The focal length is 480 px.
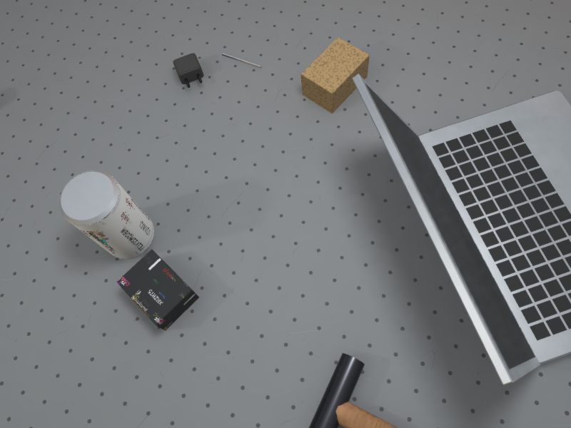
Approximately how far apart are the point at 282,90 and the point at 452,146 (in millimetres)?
252

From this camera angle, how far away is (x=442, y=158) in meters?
0.615

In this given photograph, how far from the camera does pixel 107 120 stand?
0.702m

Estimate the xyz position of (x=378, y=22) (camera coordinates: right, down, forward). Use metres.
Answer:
(0.143, -0.295, 0.733)

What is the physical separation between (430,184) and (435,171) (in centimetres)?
10.0

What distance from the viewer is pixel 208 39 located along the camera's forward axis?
74.8 cm

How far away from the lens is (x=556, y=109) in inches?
24.84

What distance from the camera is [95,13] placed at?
0.792 metres

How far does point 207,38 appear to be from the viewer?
74.9 cm

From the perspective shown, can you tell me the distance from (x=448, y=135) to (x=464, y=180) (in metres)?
0.068

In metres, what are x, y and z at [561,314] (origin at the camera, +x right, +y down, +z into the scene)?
(0.305, 0.111, 0.527)

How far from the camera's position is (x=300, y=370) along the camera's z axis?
538 millimetres

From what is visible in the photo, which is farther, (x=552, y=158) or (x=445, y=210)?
(x=552, y=158)

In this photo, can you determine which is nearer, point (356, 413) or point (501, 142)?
point (356, 413)

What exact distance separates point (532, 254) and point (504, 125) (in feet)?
0.587

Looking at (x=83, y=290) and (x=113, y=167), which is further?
(x=113, y=167)

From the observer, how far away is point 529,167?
23.59 inches
